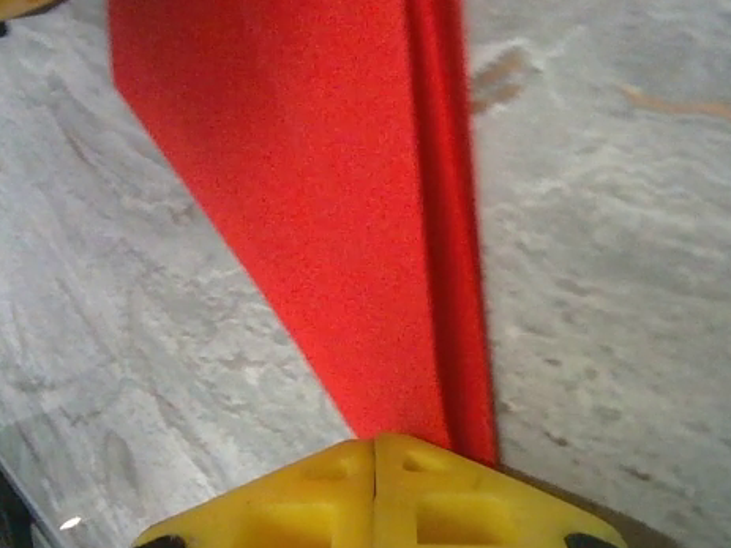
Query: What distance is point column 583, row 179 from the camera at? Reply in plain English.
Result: About 7.1 cm from the camera.
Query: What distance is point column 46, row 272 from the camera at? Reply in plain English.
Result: About 22.3 cm from the camera.
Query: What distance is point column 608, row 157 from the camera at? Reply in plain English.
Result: About 6.8 cm from the camera.
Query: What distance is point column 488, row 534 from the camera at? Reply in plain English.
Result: About 7.4 cm from the camera.
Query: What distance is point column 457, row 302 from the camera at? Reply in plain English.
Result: About 8.5 cm from the camera.
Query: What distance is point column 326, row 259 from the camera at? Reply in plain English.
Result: About 10.3 cm from the camera.
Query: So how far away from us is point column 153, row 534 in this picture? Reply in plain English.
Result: Point column 153, row 534 sits about 6.8 cm away.
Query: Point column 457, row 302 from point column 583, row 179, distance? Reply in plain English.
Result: I get 2.4 cm.
